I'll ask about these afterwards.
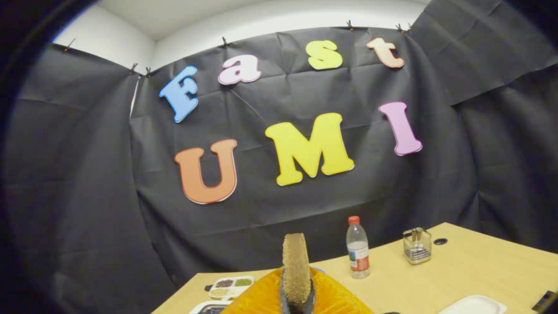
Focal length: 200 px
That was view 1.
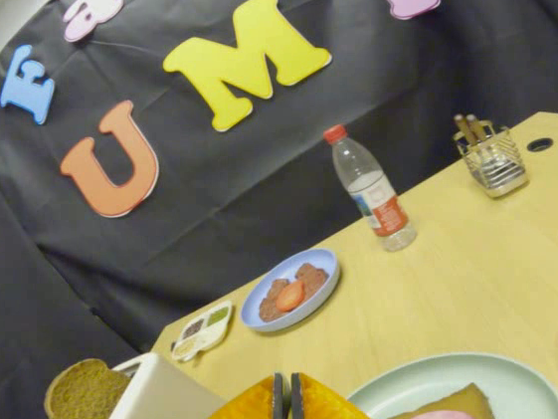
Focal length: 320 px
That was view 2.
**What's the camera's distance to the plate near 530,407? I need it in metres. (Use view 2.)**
0.12

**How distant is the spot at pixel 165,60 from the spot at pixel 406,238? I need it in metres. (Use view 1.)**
1.82

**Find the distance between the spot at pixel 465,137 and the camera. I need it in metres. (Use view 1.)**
0.74

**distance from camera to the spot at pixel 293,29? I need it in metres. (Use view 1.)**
1.03

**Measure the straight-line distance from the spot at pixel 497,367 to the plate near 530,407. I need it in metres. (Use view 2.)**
0.06

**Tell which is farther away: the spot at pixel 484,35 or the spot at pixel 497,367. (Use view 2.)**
spot at pixel 484,35

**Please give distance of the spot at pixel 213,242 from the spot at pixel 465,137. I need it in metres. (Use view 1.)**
1.45

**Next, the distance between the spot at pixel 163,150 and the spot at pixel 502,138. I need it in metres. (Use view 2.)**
0.77

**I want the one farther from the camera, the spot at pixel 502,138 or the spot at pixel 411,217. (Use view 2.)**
spot at pixel 411,217

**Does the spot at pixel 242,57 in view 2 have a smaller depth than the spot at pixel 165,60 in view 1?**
Yes.

